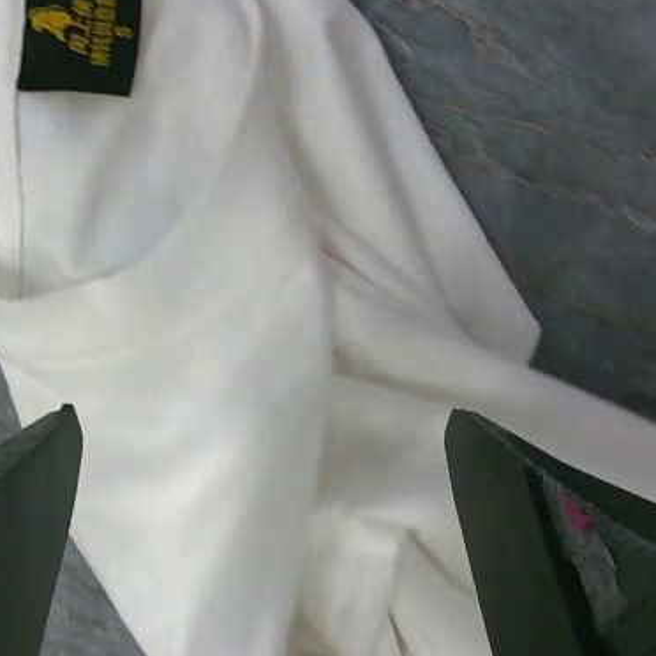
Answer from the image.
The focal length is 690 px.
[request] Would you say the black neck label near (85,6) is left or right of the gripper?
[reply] Left.
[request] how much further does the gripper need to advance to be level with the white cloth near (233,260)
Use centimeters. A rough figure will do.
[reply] Approx. 7 centimeters.
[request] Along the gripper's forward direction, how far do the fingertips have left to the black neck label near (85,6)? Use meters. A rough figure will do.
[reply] Approx. 0.11 meters.
